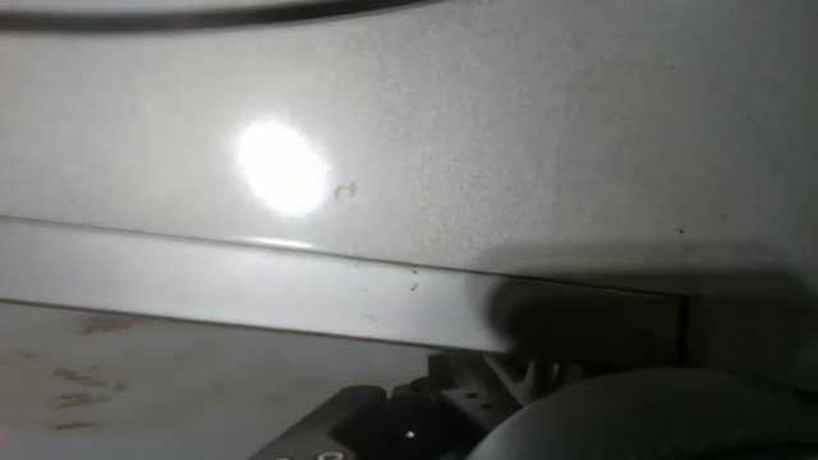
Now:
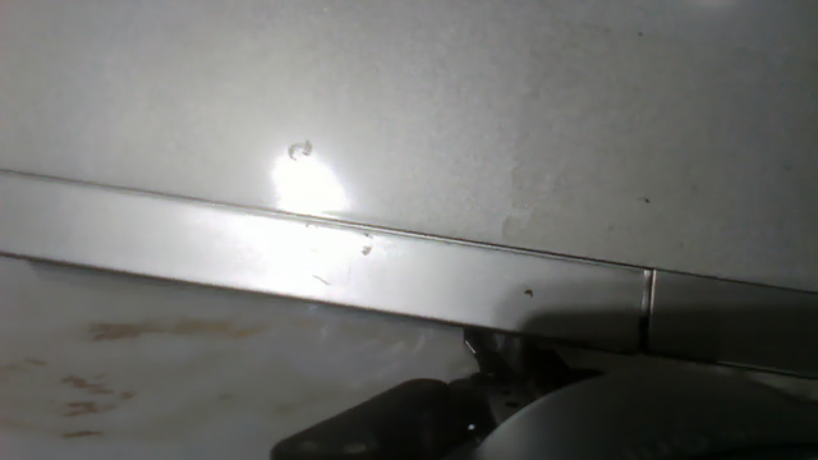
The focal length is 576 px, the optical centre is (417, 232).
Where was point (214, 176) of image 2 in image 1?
[258, 221]
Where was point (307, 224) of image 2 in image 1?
[356, 265]
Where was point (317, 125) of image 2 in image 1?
[360, 166]
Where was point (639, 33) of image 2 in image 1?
[672, 67]
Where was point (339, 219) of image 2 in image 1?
[385, 258]
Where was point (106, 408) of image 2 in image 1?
[103, 400]
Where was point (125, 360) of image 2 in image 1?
[119, 353]
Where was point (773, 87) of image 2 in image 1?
[794, 118]
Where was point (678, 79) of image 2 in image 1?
[707, 112]
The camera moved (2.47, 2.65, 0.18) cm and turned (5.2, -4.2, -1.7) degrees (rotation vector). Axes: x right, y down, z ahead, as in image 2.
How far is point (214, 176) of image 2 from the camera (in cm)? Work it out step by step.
Same point in image 1: (258, 221)
Lens distortion: small
Corrected for the turn = (258, 221) rotated by (-5.2, 4.2, 1.7) degrees = (302, 269)
Parallax in y = 269 − 176 = 93 px
Pixels from centre = 269 − 232 = 37 px
Depth = (focal length × move down − pixels from centre × move ahead) ÷ parallax = (576 × 2.65 − 37 × 0.18) ÷ 93 = (1526.4 − 6.66) ÷ 93 = 1519.74 ÷ 93 = 16.3 cm
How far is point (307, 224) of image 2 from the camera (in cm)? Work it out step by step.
Same point in image 1: (356, 265)
Lens distortion: small
Corrected for the turn = (356, 265) rotated by (-5.2, 4.2, 1.7) degrees = (396, 316)
Parallax in y = 316 − 224 = 92 px
Pixels from centre = 316 − 232 = 84 px
Depth = (focal length × move down − pixels from centre × move ahead) ÷ parallax = (576 × 2.65 − 84 × 0.18) ÷ 92 = (1526.4 − 15.12) ÷ 92 = 1511.28 ÷ 92 = 16.4 cm
